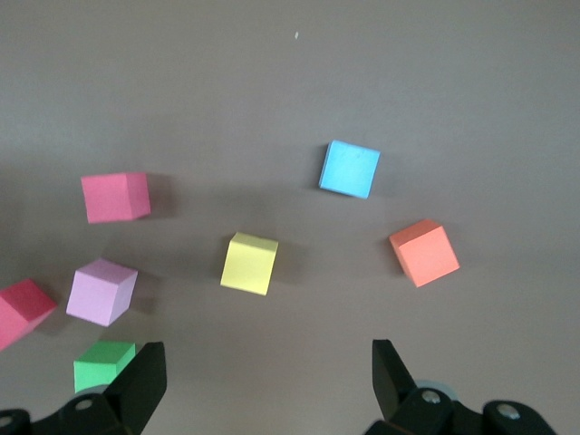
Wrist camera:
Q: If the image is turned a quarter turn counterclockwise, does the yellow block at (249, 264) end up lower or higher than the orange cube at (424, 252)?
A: lower
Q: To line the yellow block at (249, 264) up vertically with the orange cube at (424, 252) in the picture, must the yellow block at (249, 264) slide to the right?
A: yes
